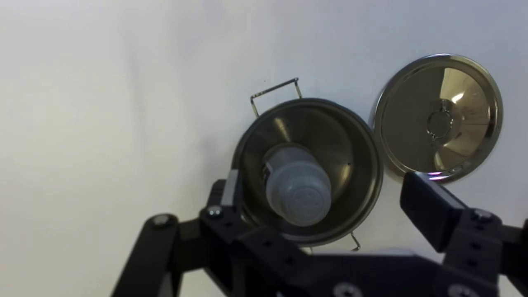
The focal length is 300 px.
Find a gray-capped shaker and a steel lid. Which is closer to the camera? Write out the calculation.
Gray-capped shaker: pixel (298, 185), depth ≈ 15.9 cm
Steel lid: pixel (412, 136), depth ≈ 23.0 cm
Comparison: 15.9 < 23.0
Answer: gray-capped shaker
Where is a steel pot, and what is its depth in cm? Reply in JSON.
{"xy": [359, 149], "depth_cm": 21.1}
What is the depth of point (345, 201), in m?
0.217
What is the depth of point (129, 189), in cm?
23.3
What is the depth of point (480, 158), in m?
0.233
